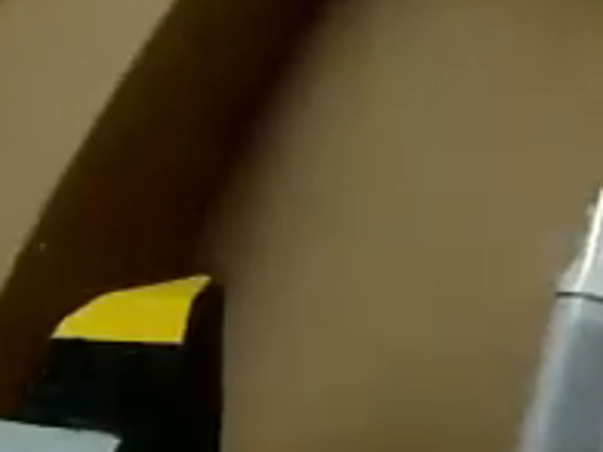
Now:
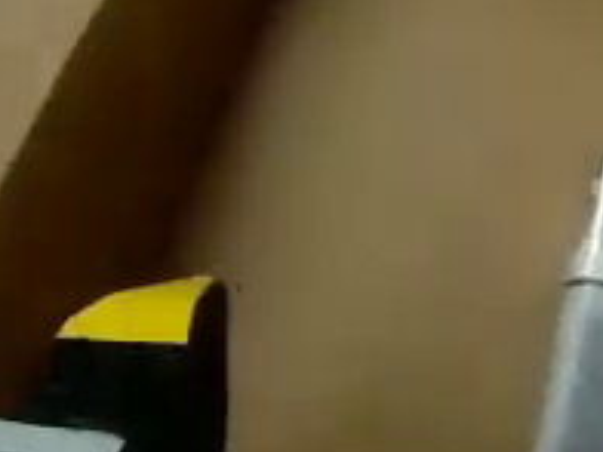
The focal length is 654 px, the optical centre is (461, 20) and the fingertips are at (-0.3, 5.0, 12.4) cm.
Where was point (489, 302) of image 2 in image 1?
[488, 307]
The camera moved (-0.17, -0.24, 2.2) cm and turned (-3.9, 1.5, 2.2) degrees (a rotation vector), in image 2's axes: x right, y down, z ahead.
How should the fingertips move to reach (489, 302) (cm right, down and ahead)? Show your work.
Match in image 1: (488, 307)
Lens distortion: too large to triangulate
Depth by eye ≈ 18.2 cm
Right of the camera ≈ 0.8 cm
Down from the camera ≈ 8.4 cm
From the fingertips = (right, down, depth) − fingertips = (0.8, 8.4, 18.2) − (-0.3, 5.0, 12.4) = (1.1, 3.4, 5.8) cm
If I closed now, would that point be between the fingertips? no
